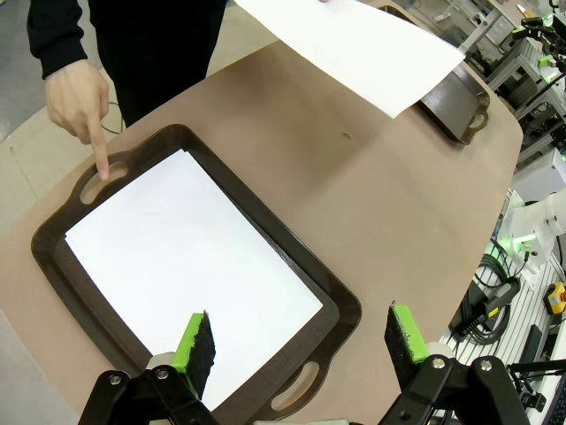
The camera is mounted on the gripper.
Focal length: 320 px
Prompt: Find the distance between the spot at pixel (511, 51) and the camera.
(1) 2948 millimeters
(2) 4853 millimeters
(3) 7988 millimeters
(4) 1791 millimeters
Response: (4)

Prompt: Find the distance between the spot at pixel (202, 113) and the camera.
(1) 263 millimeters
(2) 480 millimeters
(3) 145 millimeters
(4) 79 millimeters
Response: (2)

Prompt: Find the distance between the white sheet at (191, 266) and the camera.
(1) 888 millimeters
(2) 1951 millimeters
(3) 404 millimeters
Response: (3)

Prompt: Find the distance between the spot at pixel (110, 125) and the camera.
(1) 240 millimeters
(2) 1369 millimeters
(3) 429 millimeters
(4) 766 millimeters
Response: (2)

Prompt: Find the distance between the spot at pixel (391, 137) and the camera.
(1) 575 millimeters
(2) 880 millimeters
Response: (1)

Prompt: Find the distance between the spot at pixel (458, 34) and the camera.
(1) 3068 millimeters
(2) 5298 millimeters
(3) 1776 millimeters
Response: (3)

